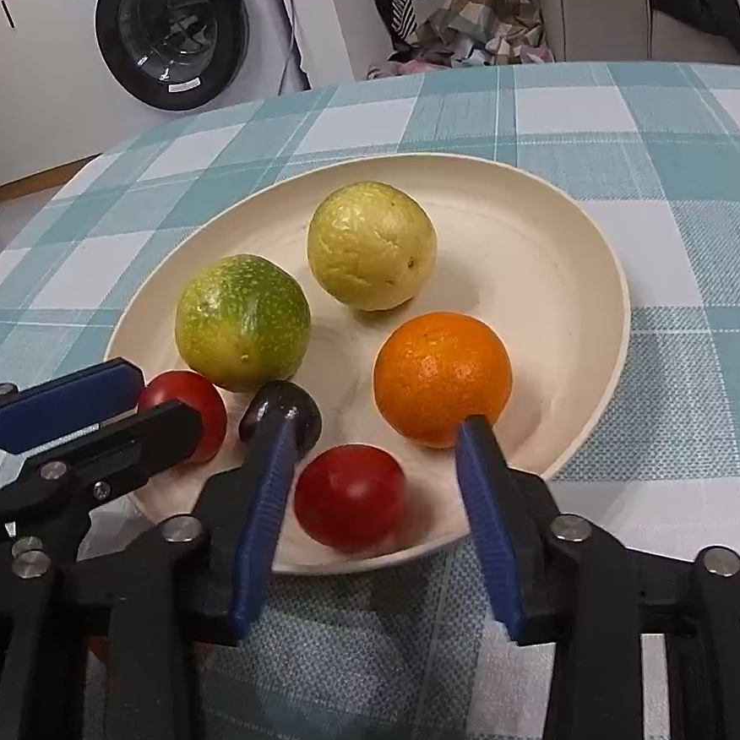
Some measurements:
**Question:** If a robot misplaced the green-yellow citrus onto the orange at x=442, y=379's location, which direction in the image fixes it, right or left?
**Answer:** Left.

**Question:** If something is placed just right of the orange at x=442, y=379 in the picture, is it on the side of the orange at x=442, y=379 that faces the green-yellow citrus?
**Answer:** No.

